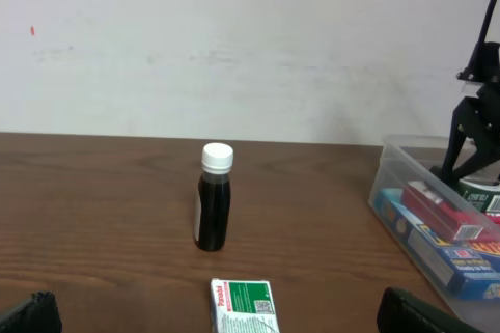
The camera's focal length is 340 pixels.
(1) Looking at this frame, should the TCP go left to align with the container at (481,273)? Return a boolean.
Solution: false
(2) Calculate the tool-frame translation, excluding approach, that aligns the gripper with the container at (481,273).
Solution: 25.2 centimeters right; 13.6 centimeters down
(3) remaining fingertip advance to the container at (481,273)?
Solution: 17.3 centimeters
